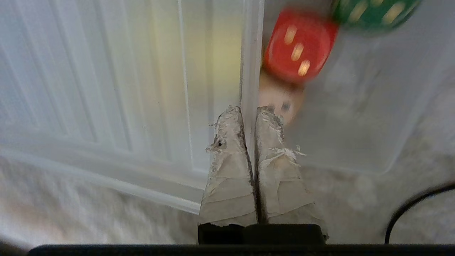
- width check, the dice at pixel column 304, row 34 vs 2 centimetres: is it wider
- Yes.
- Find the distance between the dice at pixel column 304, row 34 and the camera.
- 17.7 centimetres.
